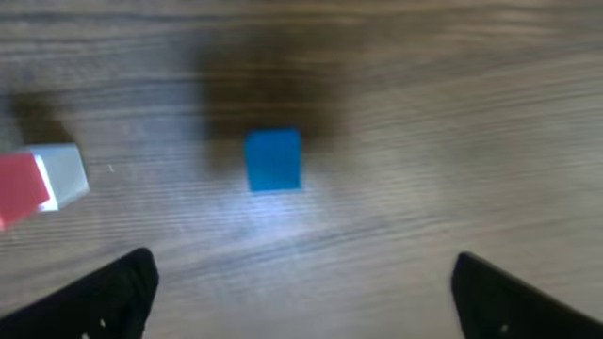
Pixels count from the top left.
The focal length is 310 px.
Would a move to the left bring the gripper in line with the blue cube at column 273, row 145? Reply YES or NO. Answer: YES
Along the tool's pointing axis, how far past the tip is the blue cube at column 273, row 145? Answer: about 5.4 cm
